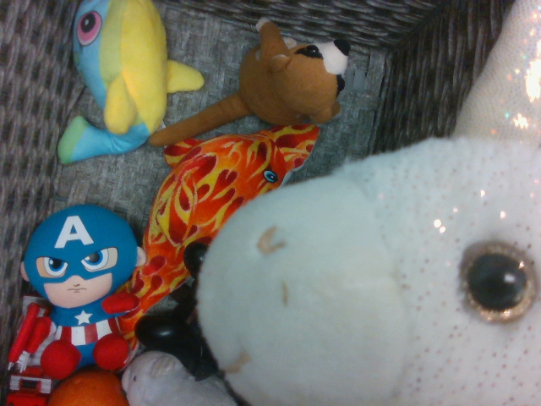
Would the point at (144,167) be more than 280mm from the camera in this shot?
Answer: yes
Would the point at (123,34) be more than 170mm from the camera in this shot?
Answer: yes
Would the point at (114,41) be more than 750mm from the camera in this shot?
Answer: no
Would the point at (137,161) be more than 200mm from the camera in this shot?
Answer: yes
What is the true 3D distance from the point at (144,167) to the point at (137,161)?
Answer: Looks like 0.8cm.
